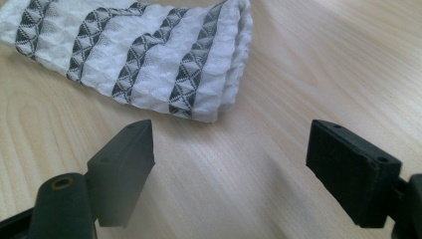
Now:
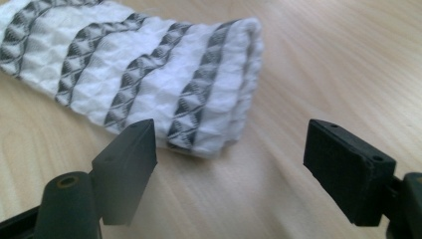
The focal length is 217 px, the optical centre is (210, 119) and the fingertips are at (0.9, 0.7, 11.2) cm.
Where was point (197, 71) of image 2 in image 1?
[195, 44]
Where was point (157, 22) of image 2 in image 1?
[158, 8]
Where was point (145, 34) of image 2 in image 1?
[147, 19]
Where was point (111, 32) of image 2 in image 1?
[117, 15]
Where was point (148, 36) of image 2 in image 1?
[150, 21]
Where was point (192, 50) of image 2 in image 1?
[190, 29]
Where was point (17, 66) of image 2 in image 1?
[32, 46]
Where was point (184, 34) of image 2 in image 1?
[182, 17]
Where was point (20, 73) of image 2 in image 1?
[35, 52]
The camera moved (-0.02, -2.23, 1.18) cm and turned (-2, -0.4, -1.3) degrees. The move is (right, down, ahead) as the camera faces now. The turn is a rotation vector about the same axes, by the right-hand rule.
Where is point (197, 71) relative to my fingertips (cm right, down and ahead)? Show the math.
Same point in image 1: (195, 44)
Lens distortion: small
Without the rotation = (195, 44) rotated by (2, 0.4, 1.3) degrees = (198, 35)
Shift in y = 35 - 71 = -36 px
Pixels from centre = 35 - 119 = -84 px
Depth = (focal length · move down - pixels from centre · move ahead) / shift = (217 · (-2.23) - (-84) · 1.18) / (-36) = (-483.91 - (-99.12)) / (-36) = -384.79 / (-36) = 10.7 cm
Right of the camera = (x - centre x) · depth / focal length = (197 - 210) · 10.7 / 217 = -0.6 cm
Down from the camera = (y - centre y) · depth / focal length = (71 - 119) · 10.7 / 217 = -2.4 cm
From the fingertips = (right, down, depth) - fingertips = (-0.6, -2.4, 10.7) - (0.9, 0.7, 11.2) = (-1.5, -3.1, -0.5) cm
Is that point where the fingertips would close? no
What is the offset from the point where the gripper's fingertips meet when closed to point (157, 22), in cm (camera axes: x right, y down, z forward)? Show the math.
Same point in image 1: (158, 8)
Lens distortion: small
Without the rotation = (158, 8) rotated by (2, 0.4, 1.3) degrees = (161, -3)
Shift in y = -3 - 22 = -25 px
Pixels from centre = -3 - 119 = -122 px
Depth = (focal length · move down - pixels from centre · move ahead) / shift = (217 · (-2.23) - (-122) · 1.18) / (-25) = (-483.91 - (-143.96)) / (-25) = -339.95 / (-25) = 13.6 cm
Right of the camera = (x - centre x) · depth / focal length = (157 - 210) · 13.6 / 217 = -3.3 cm
Down from the camera = (y - centre y) · depth / focal length = (22 - 119) · 13.6 / 217 = -6.1 cm
From the fingertips = (right, down, depth) - fingertips = (-3.3, -6.1, 13.6) - (0.9, 0.7, 11.2) = (-4.2, -6.8, 2.4) cm
Is that point where the fingertips would close? no
